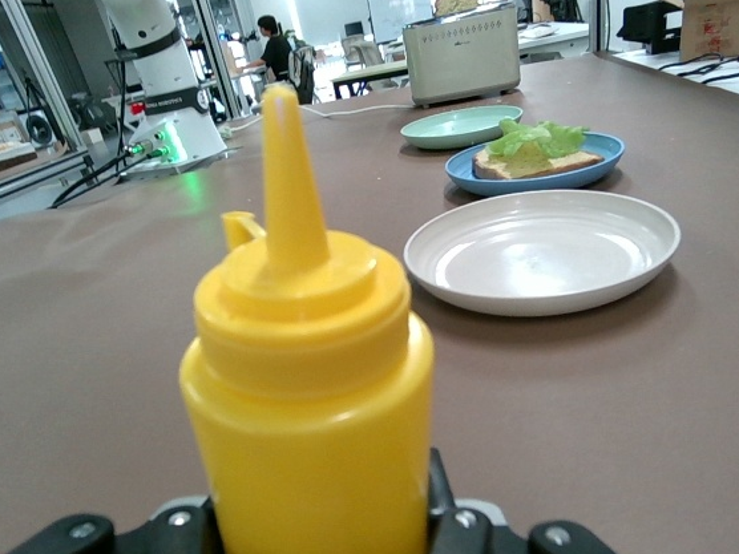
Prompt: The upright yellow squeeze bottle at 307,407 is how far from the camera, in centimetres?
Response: The upright yellow squeeze bottle at 307,407 sits 8.5 cm from the camera.

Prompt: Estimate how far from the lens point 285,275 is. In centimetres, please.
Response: Point 285,275 sits 8.6 cm from the camera.

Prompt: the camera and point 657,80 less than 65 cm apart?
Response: No

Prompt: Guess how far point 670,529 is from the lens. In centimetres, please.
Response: The range from the camera to point 670,529 is 18.9 cm.

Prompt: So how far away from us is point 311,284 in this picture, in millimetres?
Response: The z-distance from the camera to point 311,284 is 84 mm.

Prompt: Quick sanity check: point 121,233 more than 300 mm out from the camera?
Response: Yes

